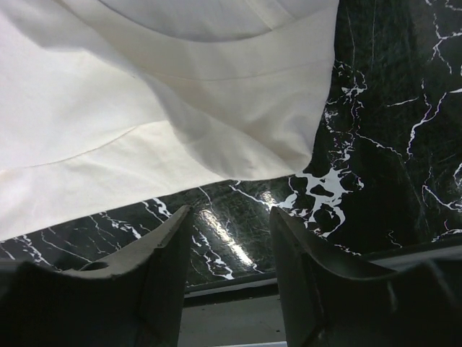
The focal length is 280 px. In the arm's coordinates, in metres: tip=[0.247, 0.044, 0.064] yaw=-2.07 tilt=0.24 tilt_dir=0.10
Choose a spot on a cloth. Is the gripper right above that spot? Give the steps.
Cloth: pixel (133, 101)
Going straight down, the gripper lands at: (236, 183)
Gap right in the picture ≈ -0.067 m
Gap up in the picture ≈ 0.037 m
Picture right, in the arm's axes = (cos(yaw), sin(yaw)) = (cos(-2.07), sin(-2.07)) = (-0.479, -0.878)
Picture up, in the arm's axes = (-sin(yaw), cos(yaw)) = (0.878, -0.479)
Move = gap right × picture right + gap up × picture up = -0.067 × (-0.479, -0.878) + 0.037 × (0.878, -0.479) = (0.065, 0.041) m
Target = tip + move = (0.247, 0.044) + (0.065, 0.041) = (0.312, 0.085) m
Length of the move = √(0.065² + 0.041²) = 0.077 m
Lined up (within 0.02 m)? 0.077 ≥ 0.02, so no
